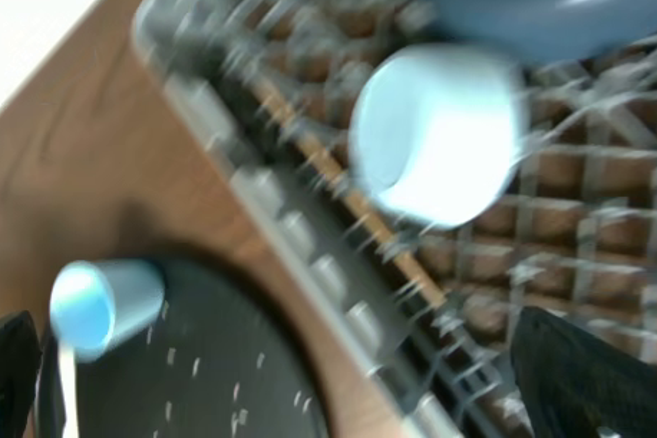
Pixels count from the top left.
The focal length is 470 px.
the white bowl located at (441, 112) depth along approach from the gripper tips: 6.7 in.
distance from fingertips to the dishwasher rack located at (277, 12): 14.6 in.
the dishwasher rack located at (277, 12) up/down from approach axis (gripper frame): 1.3 in up.
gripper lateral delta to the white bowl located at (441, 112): 3.5 in to the right.
